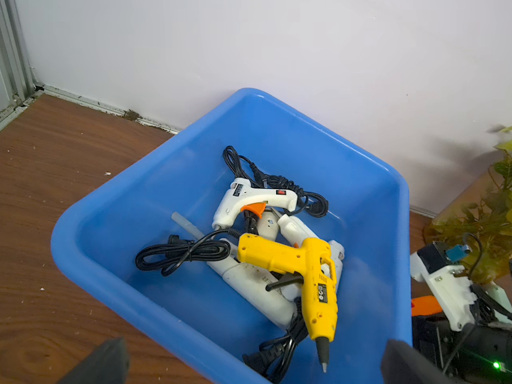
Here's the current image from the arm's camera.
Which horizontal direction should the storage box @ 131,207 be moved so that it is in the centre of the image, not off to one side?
Right

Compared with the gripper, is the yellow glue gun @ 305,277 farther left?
No

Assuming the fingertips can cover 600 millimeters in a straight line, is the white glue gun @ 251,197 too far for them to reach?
No

